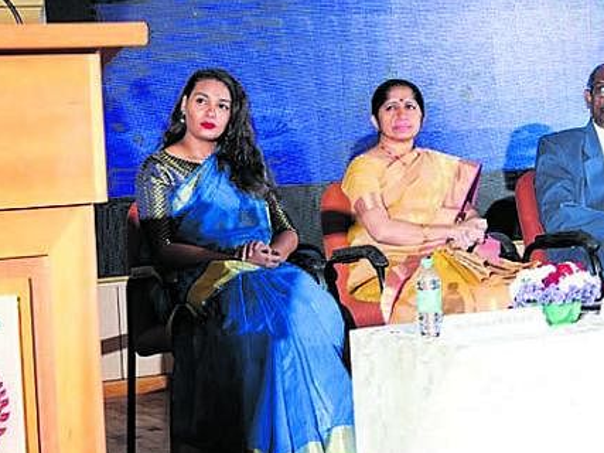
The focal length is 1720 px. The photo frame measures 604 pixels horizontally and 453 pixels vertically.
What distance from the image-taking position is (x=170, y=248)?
4755mm

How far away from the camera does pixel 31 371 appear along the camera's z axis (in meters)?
2.25

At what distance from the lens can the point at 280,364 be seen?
4.50 m

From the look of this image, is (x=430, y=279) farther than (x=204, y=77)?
No

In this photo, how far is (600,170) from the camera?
5522 mm

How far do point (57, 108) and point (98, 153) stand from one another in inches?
3.2

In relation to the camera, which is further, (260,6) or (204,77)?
(260,6)

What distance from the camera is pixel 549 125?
22.8 ft

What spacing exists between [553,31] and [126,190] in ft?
6.47

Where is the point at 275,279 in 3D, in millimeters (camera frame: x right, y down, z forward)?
(-72, 144, 4678)

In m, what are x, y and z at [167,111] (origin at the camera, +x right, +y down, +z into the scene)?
(-0.48, -0.41, 6.13)

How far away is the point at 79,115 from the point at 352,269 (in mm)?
2904

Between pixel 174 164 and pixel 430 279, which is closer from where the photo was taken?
pixel 430 279

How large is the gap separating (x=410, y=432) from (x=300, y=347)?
0.56 m

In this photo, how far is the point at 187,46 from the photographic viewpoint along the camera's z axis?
6.19m

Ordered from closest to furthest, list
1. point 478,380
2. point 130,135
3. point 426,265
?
1. point 478,380
2. point 426,265
3. point 130,135

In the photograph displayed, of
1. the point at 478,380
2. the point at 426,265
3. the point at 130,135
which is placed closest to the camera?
the point at 478,380

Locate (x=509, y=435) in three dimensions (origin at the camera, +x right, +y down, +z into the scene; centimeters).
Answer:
(48, 48, 395)

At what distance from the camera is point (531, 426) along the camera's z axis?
3.98 meters

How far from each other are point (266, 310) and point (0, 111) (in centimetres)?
240

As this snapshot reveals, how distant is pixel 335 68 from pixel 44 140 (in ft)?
14.1

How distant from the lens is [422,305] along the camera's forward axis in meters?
4.08

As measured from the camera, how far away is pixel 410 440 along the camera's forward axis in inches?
160
